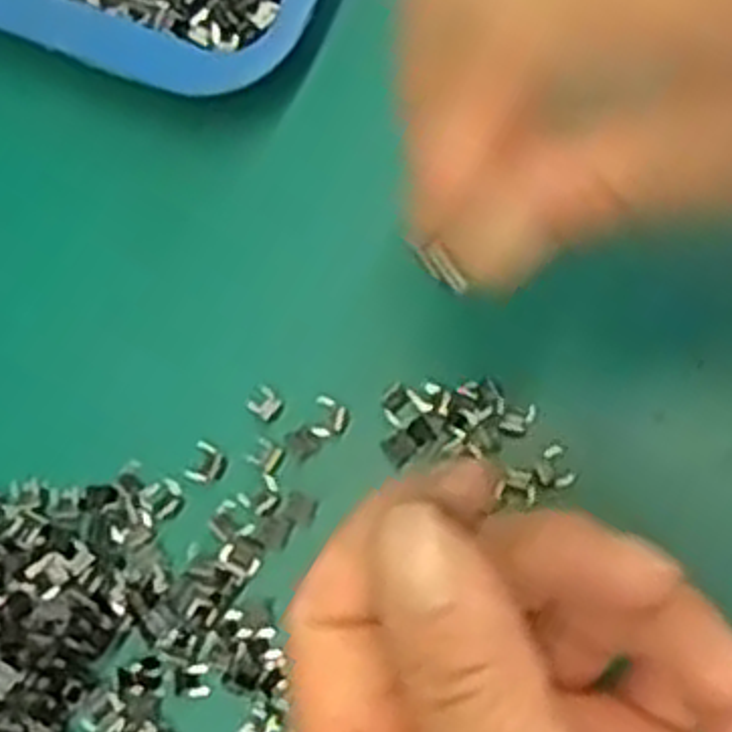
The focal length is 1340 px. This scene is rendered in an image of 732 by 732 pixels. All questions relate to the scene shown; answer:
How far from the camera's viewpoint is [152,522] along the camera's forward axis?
311 millimetres

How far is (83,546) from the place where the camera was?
0.31 meters

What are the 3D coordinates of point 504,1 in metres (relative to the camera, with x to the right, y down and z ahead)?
(0.021, -0.055, 0.195)

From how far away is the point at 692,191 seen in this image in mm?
221

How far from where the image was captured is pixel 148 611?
30.4 cm

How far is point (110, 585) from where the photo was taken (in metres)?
0.30

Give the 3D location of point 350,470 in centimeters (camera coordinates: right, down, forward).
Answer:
(-0.3, 2.4, 31.6)

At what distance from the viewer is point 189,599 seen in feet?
1.00

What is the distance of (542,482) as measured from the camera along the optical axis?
299mm

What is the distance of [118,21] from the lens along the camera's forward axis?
0.32 metres

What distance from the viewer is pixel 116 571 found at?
0.31 m

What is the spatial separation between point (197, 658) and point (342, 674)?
0.07 meters

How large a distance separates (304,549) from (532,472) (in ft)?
0.18

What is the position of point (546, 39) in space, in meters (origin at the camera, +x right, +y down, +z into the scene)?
(0.027, -0.049, 0.195)
